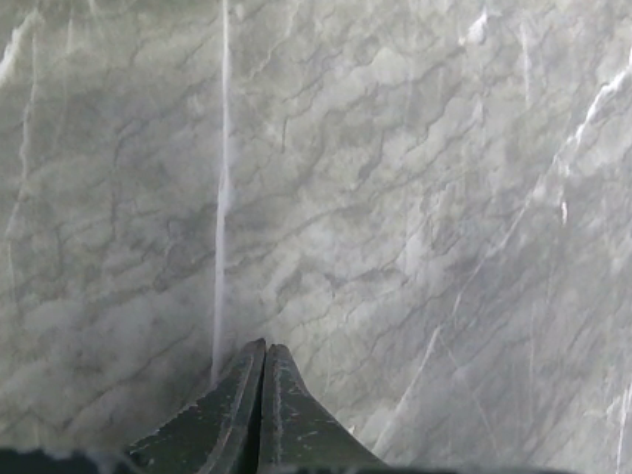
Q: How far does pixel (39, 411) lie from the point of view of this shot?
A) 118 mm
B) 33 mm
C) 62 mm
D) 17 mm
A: A
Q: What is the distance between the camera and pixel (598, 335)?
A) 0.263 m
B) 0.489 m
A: A
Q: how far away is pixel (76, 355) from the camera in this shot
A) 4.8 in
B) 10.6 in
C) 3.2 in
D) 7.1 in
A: A
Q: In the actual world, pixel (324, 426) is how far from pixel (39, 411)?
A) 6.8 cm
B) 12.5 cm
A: A
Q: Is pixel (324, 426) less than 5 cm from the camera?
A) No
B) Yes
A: A
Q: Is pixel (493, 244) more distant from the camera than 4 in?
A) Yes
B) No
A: A
